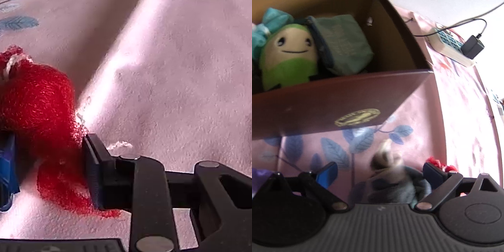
Please tell me whether pixel <140, 113> or the red yarn toy at <32, 96> is farther from the camera. My answer is pixel <140, 113>.
how far is it pixel <61, 122> to the red yarn toy at <32, 96> Just about 0.014 m.
Not the pixel distance, the real one: how far is pixel <140, 113> from pixel <142, 219>? About 0.118 m, straight-line.
Is pixel <244, 201> in excess of 0.1 m from the lens? (yes/no) No.
Could you tell me how far apart pixel <175, 45> and pixel <16, 88> really are? The distance is about 0.120 m.
Given pixel <61, 122> and pixel <66, 5>, return the one farther from the camera. Pixel <66, 5> is the farther one.
